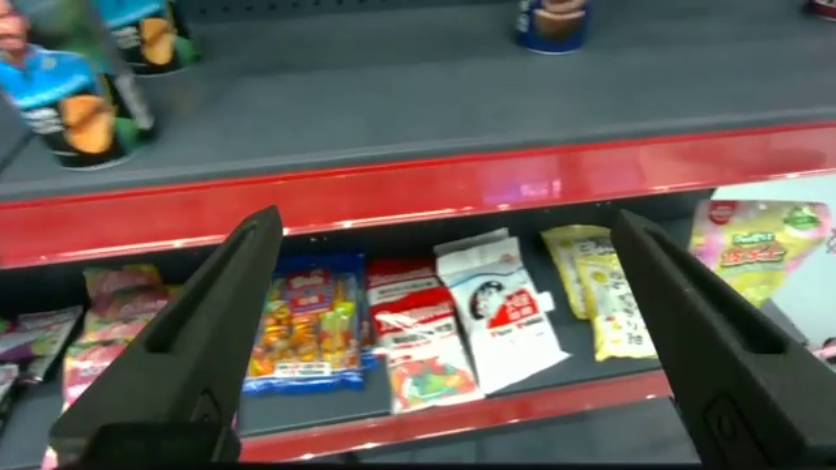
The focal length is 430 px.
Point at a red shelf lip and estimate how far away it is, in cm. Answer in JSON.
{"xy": [94, 226], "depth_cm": 26.8}
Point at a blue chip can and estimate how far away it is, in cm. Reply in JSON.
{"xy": [553, 20], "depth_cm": 37.3}
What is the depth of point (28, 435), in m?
0.591
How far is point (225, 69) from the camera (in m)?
0.388
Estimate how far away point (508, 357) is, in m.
0.612
